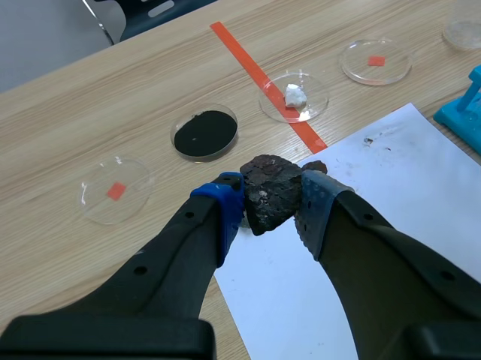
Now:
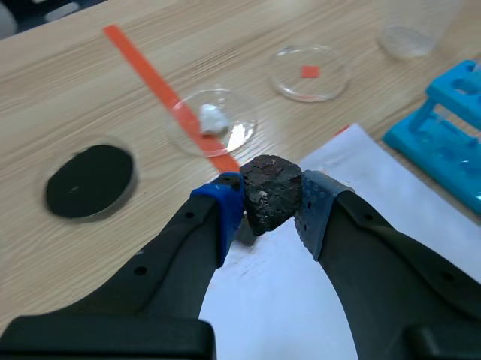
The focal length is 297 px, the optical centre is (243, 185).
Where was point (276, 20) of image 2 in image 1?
[352, 17]
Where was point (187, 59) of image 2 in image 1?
[276, 49]
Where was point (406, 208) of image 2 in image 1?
[445, 168]
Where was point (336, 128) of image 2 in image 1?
[394, 106]
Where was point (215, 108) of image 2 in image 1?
[297, 87]
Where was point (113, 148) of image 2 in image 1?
[221, 113]
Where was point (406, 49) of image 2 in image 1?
[469, 42]
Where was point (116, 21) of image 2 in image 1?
[220, 19]
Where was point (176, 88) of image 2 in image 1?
[267, 71]
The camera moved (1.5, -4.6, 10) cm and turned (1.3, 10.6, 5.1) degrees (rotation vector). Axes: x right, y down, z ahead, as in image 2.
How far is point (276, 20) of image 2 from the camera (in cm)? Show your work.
Match in image 1: (352, 17)
Lens distortion: small
Corrected for the turn = (352, 17) rotated by (-1.3, -10.6, -5.1) degrees = (278, 27)
Parallax in y = 27 - 20 = 7 px, too small to triangulate
Depth by eye ≈ 39.0 cm
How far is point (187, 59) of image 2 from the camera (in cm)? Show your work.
Match in image 1: (276, 49)
Lens distortion: small
Corrected for the turn = (276, 49) rotated by (-1.3, -10.6, -5.1) degrees = (209, 57)
Parallax in x = 209 - 187 = 22 px
Pixels from centre = 209 - 243 = -34 px
Depth = (focal length * move right - pixels from centre * move ahead) / parallax = (297 * 1.5 - (-34) * 10) / 22 = (445.5 - (-340)) / 22 = 785.5 / 22 = 35.7 cm
